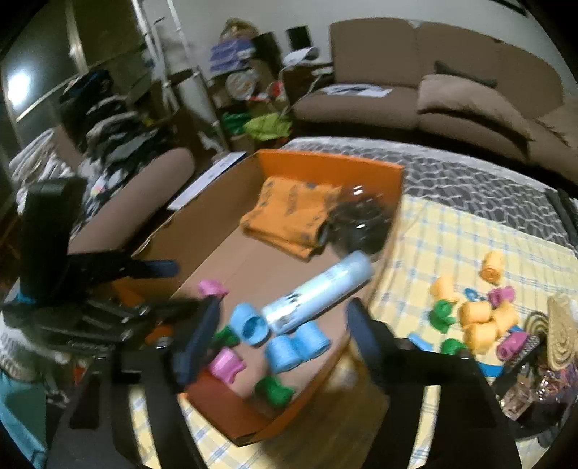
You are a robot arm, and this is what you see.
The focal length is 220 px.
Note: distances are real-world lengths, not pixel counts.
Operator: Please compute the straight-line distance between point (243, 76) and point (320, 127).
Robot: 81.2 centimetres
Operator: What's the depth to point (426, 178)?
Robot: 34.2 centimetres
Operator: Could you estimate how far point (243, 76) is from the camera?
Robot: 126.1 centimetres
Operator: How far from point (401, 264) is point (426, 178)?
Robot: 21.5 centimetres
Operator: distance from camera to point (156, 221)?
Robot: 76.5 centimetres
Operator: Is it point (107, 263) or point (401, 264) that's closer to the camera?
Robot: point (107, 263)
